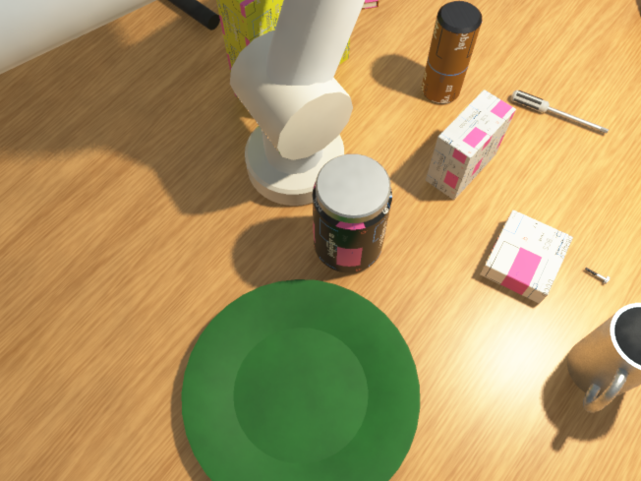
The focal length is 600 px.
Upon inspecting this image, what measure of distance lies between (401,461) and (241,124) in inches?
18.56

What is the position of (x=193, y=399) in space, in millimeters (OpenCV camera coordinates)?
(-135, 169, 632)

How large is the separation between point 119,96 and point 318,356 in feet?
1.526

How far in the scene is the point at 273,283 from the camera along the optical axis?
68.9cm

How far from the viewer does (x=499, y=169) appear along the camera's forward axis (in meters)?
0.778

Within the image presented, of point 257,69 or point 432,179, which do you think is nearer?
point 257,69

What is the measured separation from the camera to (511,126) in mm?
809

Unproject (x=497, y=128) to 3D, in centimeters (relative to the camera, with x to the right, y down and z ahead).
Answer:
(20.2, -12.7, 69.2)

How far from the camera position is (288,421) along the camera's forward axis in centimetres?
63.3

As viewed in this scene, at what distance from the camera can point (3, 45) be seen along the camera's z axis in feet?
1.518

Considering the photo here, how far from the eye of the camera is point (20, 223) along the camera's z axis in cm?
74.5

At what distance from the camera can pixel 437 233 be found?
737mm

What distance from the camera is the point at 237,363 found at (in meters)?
0.660

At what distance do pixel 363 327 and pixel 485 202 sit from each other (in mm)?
230

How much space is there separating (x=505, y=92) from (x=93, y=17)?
56.6 centimetres

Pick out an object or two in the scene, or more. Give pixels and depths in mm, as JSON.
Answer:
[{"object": "can", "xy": [450, 50], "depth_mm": 734}, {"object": "mug", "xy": [637, 341], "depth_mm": 632}, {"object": "plate", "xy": [301, 390], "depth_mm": 648}]
